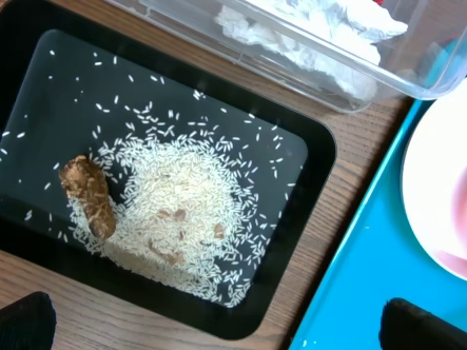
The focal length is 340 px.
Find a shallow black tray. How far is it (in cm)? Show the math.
Pixel: (30, 17)
Edges: (86, 284), (177, 60)
Span in the image = √((177 - 86)² + (284 - 60)²) = 242 px
True span ≈ 19.7 cm
Depth = focal length · true span / span in the image = 340 · 19.7 / 242 = 27.7 cm
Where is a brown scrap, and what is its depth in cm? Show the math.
Pixel: (81, 175)
Edges: (70, 161), (114, 231)
Span in the image = √((114 - 70)² + (231 - 161)²) = 83 px
True span ≈ 6.5 cm
Depth = focal length · true span / span in the image = 340 · 6.5 / 83 = 26.6 cm
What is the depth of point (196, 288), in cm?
30.4
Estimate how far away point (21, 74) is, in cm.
28.0
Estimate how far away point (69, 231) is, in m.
0.296
